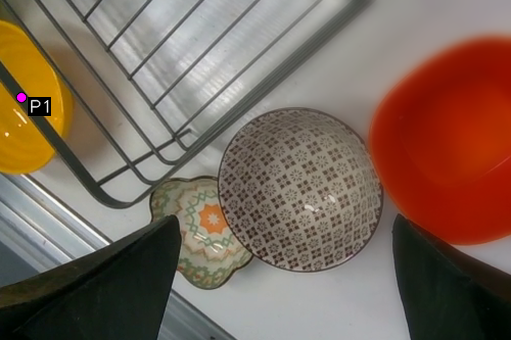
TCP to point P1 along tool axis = 4.6 in
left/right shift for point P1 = Left by 6.7 in
